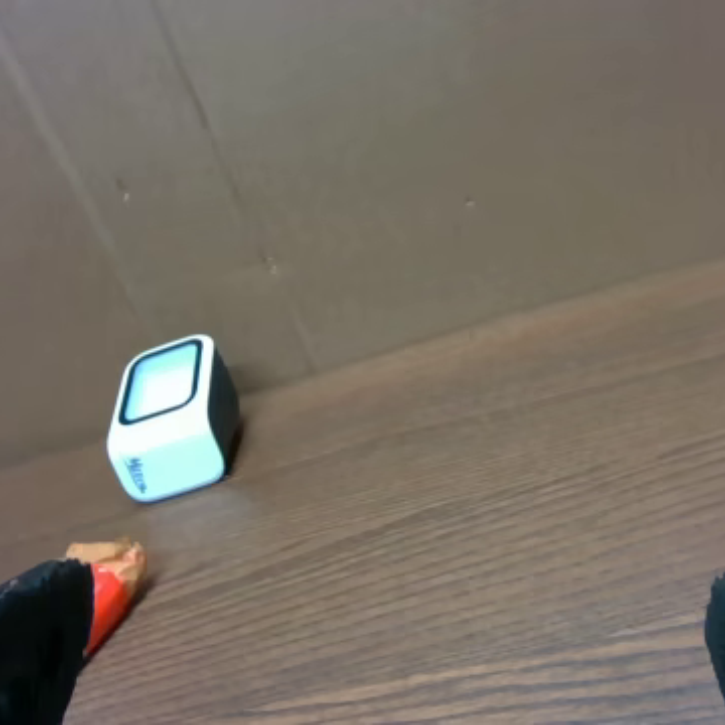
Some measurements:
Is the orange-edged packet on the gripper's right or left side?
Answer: Left.
